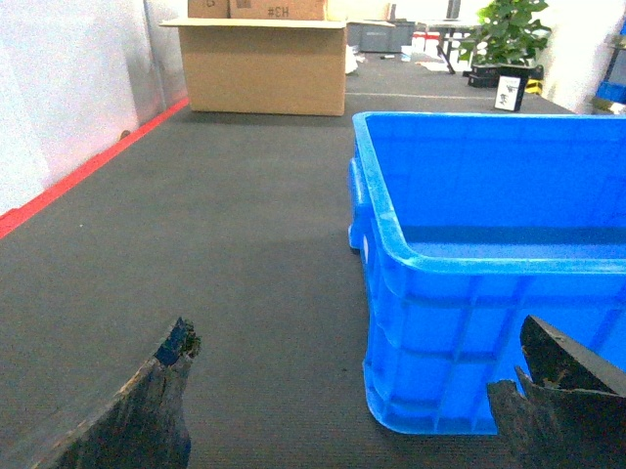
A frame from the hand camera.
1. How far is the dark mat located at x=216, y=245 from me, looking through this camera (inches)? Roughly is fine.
About 21 inches from the camera.
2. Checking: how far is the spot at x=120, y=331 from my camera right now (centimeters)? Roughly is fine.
40 centimeters from the camera.
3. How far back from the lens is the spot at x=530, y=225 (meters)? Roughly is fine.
About 0.57 meters from the camera.
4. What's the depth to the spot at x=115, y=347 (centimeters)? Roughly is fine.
Its depth is about 38 centimeters.
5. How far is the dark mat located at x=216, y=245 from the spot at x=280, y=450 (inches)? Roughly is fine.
My estimate is 12 inches.
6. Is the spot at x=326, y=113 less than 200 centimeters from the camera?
yes
